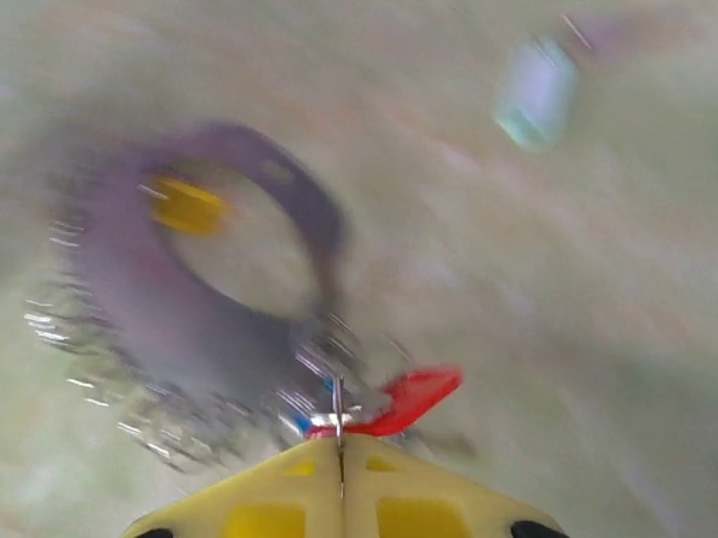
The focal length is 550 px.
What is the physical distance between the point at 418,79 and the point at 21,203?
22.9 centimetres

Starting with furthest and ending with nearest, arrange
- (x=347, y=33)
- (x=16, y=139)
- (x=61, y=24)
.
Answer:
(x=61, y=24), (x=16, y=139), (x=347, y=33)

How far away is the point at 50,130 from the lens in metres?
0.318

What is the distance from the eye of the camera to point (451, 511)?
7.2 centimetres

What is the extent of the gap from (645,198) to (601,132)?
1.36 inches

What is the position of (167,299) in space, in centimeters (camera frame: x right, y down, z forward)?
(-8.9, 1.4, 25.2)

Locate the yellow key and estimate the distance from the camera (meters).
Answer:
(189,204), 0.270 meters

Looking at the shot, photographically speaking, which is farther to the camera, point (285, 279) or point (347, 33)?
point (347, 33)

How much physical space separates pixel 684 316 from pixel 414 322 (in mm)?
95

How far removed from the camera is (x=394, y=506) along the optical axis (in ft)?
0.238

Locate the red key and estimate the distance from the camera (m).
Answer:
[412,395], 0.208 m

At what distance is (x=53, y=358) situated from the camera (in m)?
0.255

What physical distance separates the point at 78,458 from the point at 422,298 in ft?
0.532

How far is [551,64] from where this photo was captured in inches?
9.60

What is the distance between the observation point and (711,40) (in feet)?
0.767

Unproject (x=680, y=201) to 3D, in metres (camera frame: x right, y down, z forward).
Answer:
(0.121, -0.026, 0.212)

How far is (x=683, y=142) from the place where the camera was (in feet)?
0.724

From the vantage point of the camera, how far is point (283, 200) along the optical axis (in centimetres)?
25.7

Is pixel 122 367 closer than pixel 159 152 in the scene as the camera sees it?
Yes
